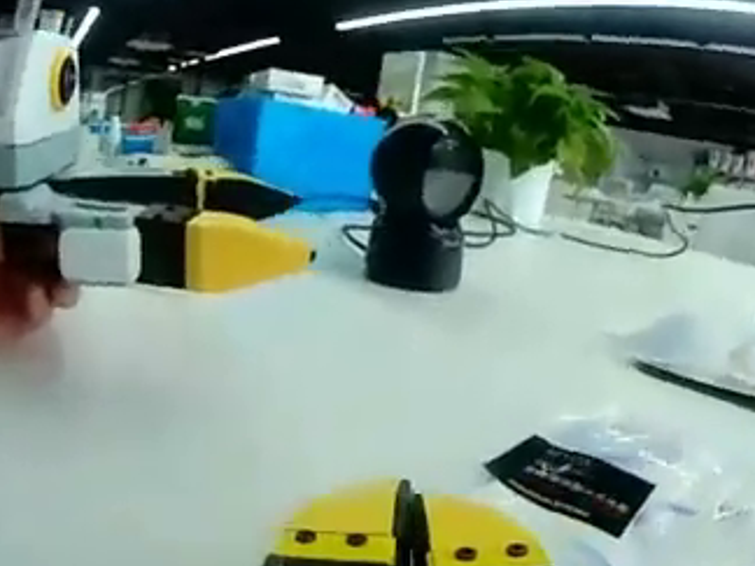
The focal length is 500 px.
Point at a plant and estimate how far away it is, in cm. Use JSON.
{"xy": [523, 110], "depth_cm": 81.5}
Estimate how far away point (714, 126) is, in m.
4.772
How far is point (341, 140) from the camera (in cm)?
69.5
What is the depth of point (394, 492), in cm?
10.0
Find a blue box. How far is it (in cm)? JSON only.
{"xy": [304, 150], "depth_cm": 65.5}
